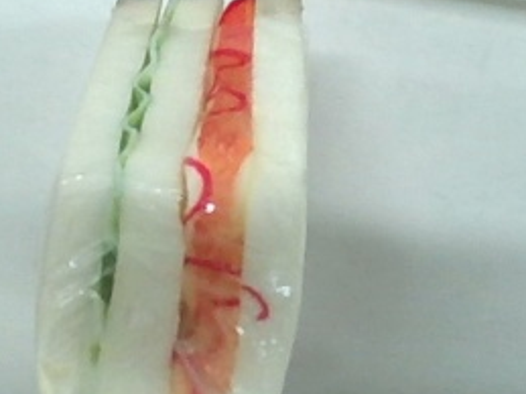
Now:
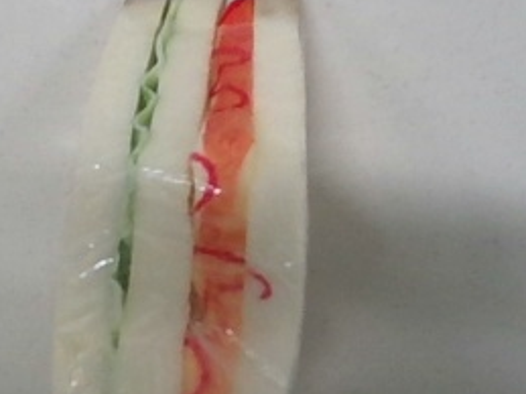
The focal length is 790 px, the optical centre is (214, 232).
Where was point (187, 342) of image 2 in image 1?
moved
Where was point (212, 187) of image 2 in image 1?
moved
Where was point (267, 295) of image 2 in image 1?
moved
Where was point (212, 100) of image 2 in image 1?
moved
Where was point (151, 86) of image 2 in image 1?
moved
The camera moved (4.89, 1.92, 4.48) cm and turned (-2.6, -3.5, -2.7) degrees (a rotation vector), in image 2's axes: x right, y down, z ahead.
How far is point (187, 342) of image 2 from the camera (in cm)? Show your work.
Same point in image 1: it moved, so can't triangulate
Estimated depth ≈ 15.7 cm
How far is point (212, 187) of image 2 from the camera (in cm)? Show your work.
Same point in image 1: it moved, so can't triangulate
Estimated depth ≈ 15.9 cm
